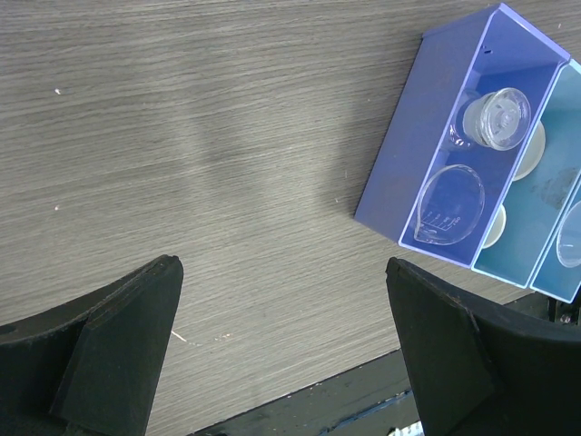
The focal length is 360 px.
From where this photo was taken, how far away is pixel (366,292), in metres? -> 0.337 metres
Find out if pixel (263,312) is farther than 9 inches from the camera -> Yes
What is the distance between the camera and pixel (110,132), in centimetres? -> 23.0 centimetres
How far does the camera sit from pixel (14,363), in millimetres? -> 58 millimetres
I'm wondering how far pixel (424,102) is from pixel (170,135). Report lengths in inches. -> 7.3 inches
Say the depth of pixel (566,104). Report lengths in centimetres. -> 30.3 centimetres
